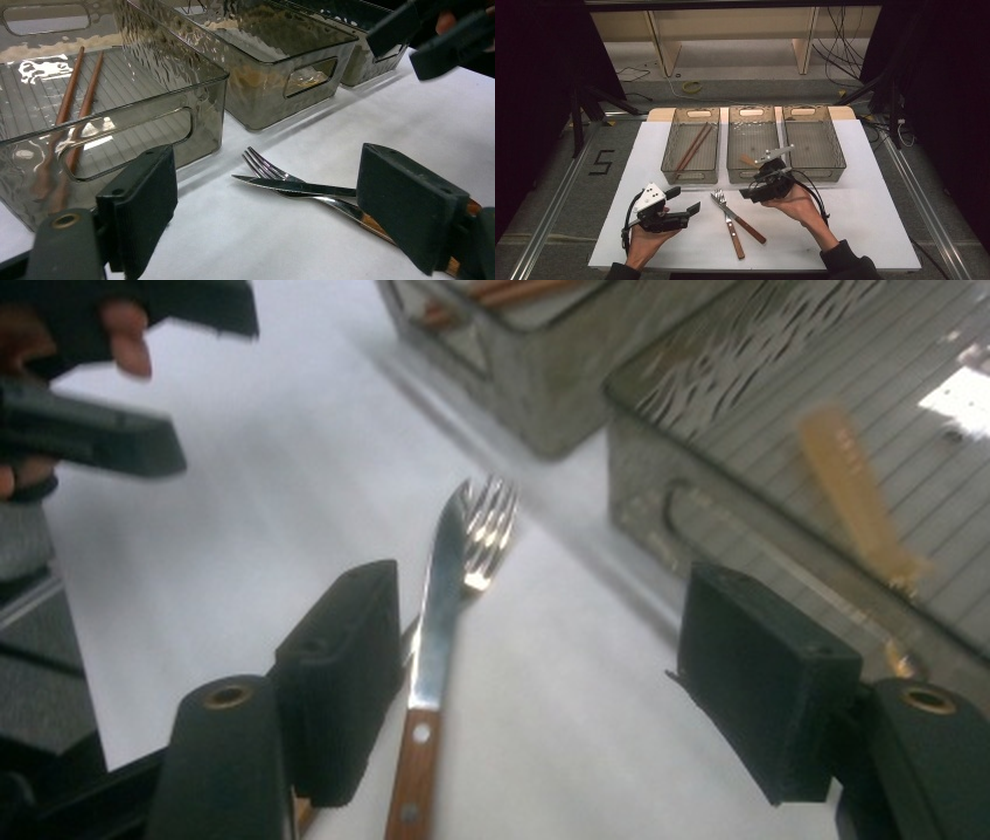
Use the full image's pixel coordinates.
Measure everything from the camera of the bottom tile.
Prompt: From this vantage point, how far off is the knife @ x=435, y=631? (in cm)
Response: roughly 20.9 cm

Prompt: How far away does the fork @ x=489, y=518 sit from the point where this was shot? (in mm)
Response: roughly 237 mm

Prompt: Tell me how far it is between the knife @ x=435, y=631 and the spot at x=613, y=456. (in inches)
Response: roughly 3.9 in

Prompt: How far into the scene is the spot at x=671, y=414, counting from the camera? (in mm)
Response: roughly 204 mm

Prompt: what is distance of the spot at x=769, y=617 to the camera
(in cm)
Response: roughly 7.6 cm

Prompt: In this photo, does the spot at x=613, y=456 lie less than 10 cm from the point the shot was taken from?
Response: no

